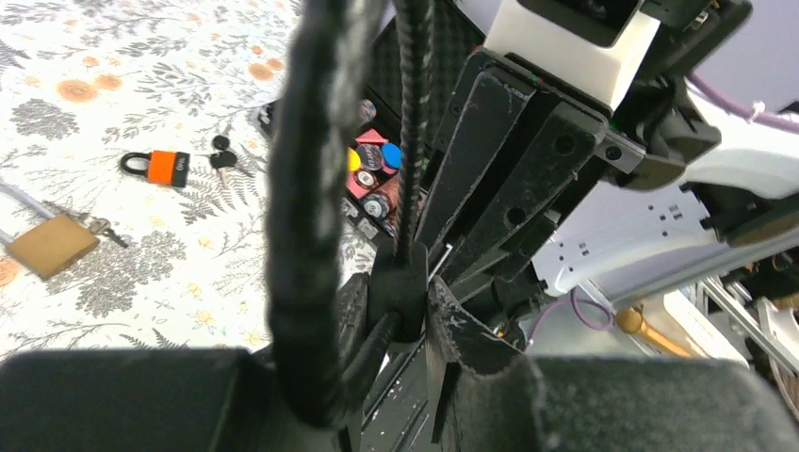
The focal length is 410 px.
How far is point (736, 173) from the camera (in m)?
0.33
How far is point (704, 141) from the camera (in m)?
0.24
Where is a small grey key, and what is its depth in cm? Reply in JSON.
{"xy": [98, 228], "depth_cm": 43.5}
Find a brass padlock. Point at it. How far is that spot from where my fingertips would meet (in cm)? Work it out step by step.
Where the fingertips would meet: pixel (395, 281), depth ≈ 14.9 cm
Brass padlock: pixel (48, 249), depth ≈ 39.2 cm
Ahead = object depth - fingertip depth = 39.2 - 14.9 = 24.3 cm
Right of the fingertips ≈ -34.3 cm
Down from the fingertips ≈ 0.0 cm
Straight-line distance = √(ahead² + right² + down²) = √(24.3² + (-34.3)² + 0.0²) = 42.0 cm
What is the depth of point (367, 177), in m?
0.65
